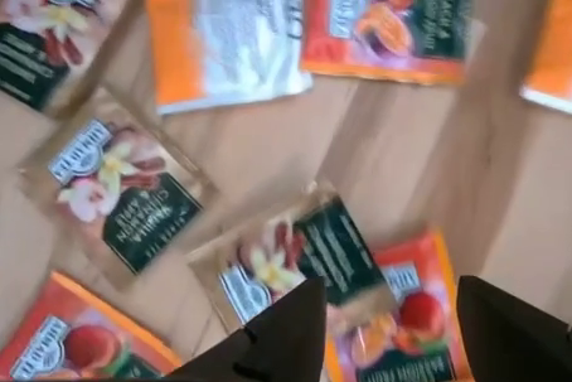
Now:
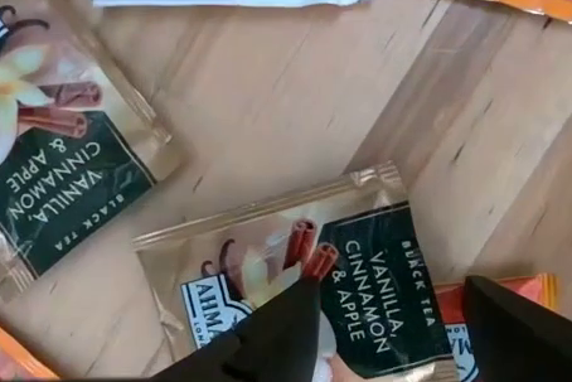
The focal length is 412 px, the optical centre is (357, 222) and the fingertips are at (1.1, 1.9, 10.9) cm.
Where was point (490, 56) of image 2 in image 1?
[386, 109]
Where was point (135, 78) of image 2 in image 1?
[185, 151]
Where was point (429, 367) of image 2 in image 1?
[374, 293]
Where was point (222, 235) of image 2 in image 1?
[236, 242]
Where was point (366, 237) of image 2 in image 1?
[320, 225]
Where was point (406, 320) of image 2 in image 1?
[355, 269]
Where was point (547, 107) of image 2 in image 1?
[424, 132]
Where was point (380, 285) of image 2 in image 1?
[335, 250]
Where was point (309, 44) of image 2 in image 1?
[280, 118]
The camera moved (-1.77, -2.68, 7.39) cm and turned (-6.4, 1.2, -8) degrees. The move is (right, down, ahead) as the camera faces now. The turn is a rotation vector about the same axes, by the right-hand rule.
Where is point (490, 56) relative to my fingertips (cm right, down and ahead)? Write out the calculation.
Same point in image 1: (386, 109)
Lens distortion: small
Without the rotation = (386, 109) rotated by (6.4, -1.2, 8) degrees = (398, 63)
Shift in x = 398 - 490 = -92 px
Pixels from centre = 398 - 357 = 41 px
Depth = (focal length × move right - pixels from centre × move ahead) / shift = (412 × (-1.77) - 41 × 7.39) / (-92) = (-729.24 - 302.99) / (-92) = -1032.23 / (-92) = 11.2 cm
Right of the camera = (x - centre x) × depth / focal length = (490 - 357) × 11.2 / 412 = 3.6 cm
Down from the camera = (y - centre y) × depth / focal length = (56 - 222) × 11.2 / 412 = -4.5 cm
From the fingertips = (right, down, depth) - fingertips = (3.6, -4.5, 11.2) - (1.1, 1.9, 10.9) = (2.5, -6.4, 0.3) cm
Would the fingertips close on that exact spot? no
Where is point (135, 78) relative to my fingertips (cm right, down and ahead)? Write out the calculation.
Same point in image 1: (185, 151)
Lens distortion: small
Without the rotation = (185, 151) rotated by (6.4, -1.2, 8) degrees = (185, 77)
Shift in x = 185 - 135 = 50 px
Pixels from centre = 185 - 357 = -172 px
Depth = (focal length × move right - pixels from centre × move ahead) / shift = (412 × (-1.77) - (-172) × 7.39) / 50 = (-729.24 - (-1271.08)) / 50 = 541.84 / 50 = 10.8 cm
Right of the camera = (x - centre x) × depth / focal length = (135 - 357) × 10.8 / 412 = -5.8 cm
Down from the camera = (y - centre y) × depth / focal length = (78 - 222) × 10.8 / 412 = -3.8 cm
From the fingertips = (right, down, depth) - fingertips = (-5.8, -3.8, 10.8) - (1.1, 1.9, 10.9) = (-6.9, -5.7, -0.1) cm
Would the fingertips close on that exact spot? no
